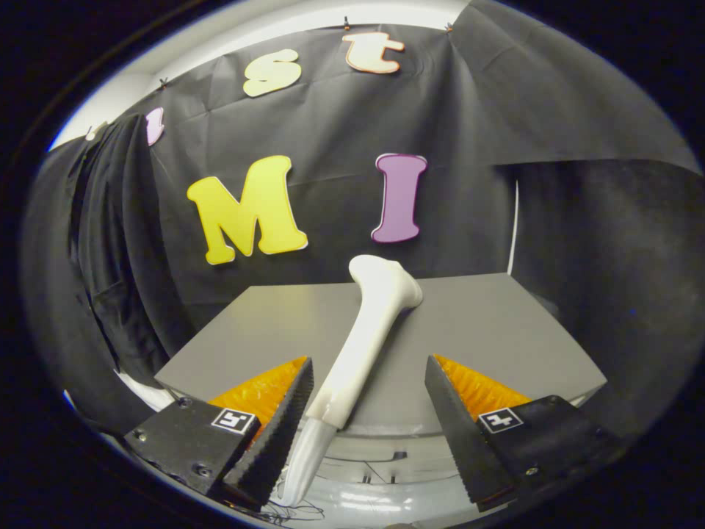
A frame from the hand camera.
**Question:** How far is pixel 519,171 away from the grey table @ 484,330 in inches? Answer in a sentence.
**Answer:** I get 21 inches.

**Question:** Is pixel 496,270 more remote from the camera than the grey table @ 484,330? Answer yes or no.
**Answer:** yes

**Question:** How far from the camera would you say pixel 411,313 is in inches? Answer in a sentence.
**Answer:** Pixel 411,313 sits about 12 inches away.

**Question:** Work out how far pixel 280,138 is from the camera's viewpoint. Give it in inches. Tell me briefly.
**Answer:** 22 inches or so.

